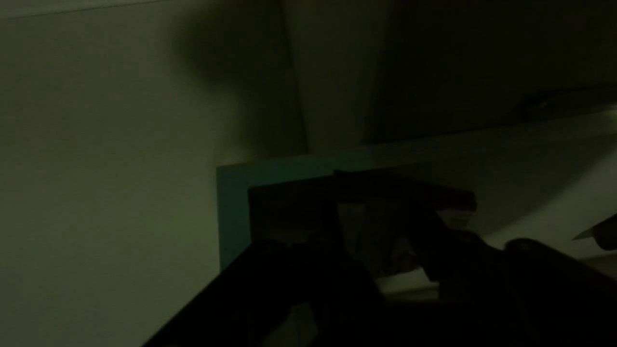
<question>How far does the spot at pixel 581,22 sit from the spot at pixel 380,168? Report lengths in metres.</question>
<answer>about 0.086 m</answer>
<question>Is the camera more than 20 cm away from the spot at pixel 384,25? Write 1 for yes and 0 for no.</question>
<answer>0</answer>
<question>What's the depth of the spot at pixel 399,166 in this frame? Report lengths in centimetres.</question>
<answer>about 16.0 cm</answer>
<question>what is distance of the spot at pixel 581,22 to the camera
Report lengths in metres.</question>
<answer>about 0.119 m</answer>
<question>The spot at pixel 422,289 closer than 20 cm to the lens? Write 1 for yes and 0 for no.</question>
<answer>0</answer>
